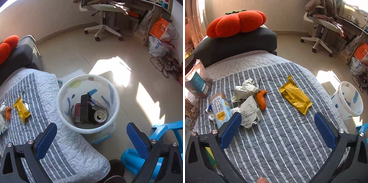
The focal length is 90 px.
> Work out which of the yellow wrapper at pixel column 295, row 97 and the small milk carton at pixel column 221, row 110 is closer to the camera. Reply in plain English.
Comparing the yellow wrapper at pixel column 295, row 97 and the small milk carton at pixel column 221, row 110, the smaller distance from the camera belongs to the small milk carton.
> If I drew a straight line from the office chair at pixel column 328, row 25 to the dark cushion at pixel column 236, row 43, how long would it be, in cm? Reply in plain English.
The direct distance between the office chair at pixel column 328, row 25 and the dark cushion at pixel column 236, row 43 works out to 103.9 cm.
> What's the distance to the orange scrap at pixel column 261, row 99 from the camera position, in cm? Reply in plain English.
The camera sees the orange scrap at pixel column 261, row 99 at a depth of 26.5 cm.
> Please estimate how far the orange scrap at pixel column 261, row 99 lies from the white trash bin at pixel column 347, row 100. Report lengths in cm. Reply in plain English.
From the orange scrap at pixel column 261, row 99 to the white trash bin at pixel column 347, row 100 it is 47.1 cm.
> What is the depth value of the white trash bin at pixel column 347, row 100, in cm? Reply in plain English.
The white trash bin at pixel column 347, row 100 has a depth from the camera of 37.4 cm.
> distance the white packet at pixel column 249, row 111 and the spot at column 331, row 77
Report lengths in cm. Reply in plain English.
The spot at column 331, row 77 lies at a distance from the white packet at pixel column 249, row 111 of about 90.1 cm.
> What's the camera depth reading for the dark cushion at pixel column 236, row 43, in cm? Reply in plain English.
The dark cushion at pixel column 236, row 43 appears at a camera distance of 36.8 cm.
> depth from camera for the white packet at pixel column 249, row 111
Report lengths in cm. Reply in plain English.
The depth of the white packet at pixel column 249, row 111 is 22.3 cm.
